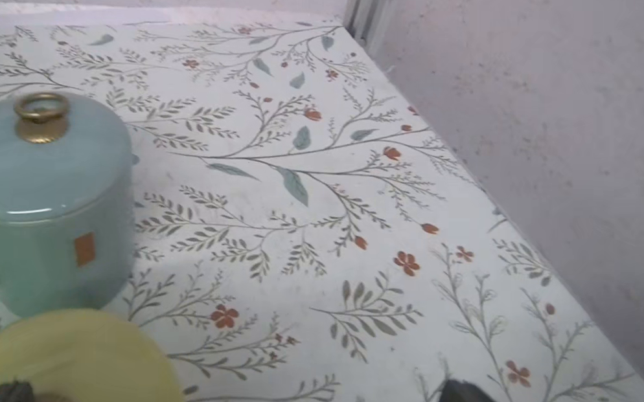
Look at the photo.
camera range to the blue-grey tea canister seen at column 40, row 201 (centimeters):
16.2
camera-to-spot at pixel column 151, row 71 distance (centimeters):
37.8
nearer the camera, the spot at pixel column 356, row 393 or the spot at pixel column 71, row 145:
spot at pixel column 71, row 145
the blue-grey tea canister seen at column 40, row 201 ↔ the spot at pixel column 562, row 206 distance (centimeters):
39.1
